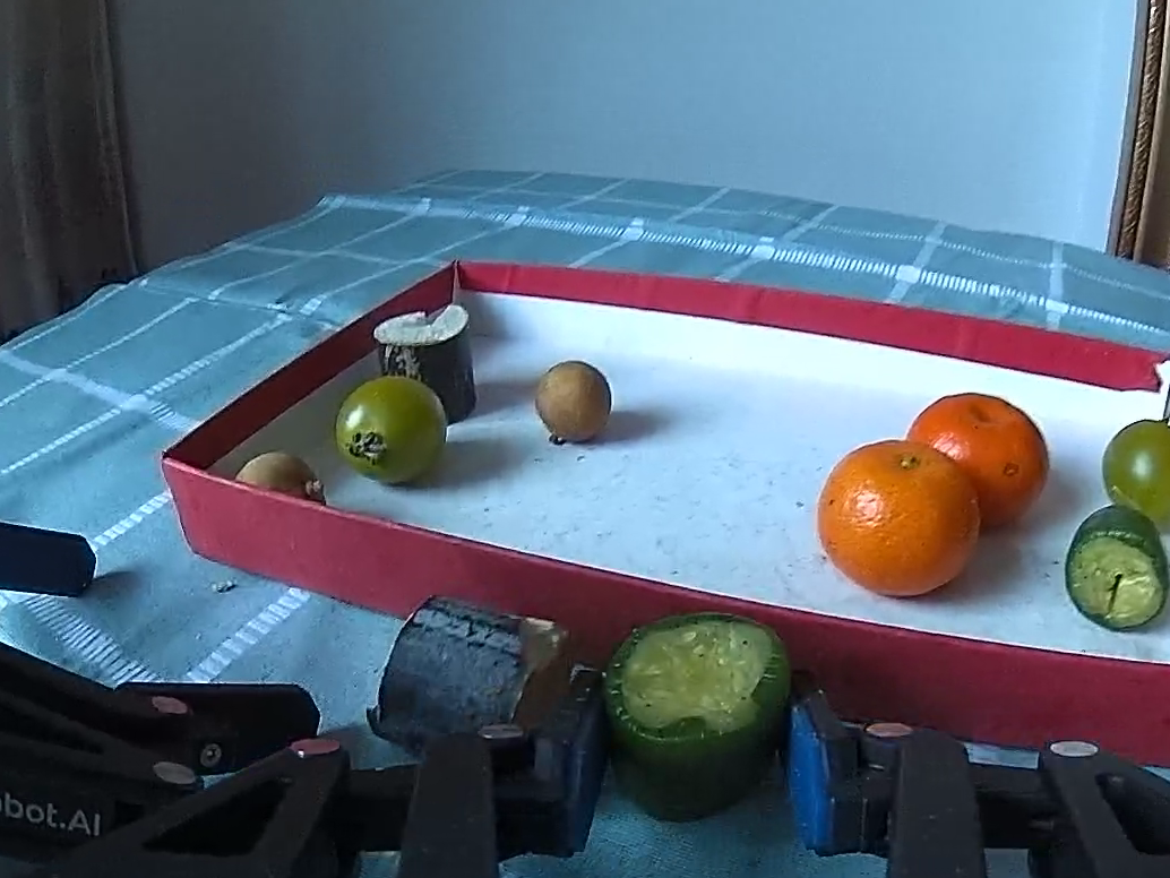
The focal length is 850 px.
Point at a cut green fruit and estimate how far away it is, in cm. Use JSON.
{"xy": [698, 687], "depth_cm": 12.7}
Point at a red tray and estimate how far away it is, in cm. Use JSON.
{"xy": [742, 392], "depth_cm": 32.2}
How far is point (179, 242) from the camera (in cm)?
98.4
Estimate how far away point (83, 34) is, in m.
0.766
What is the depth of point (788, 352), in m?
0.334
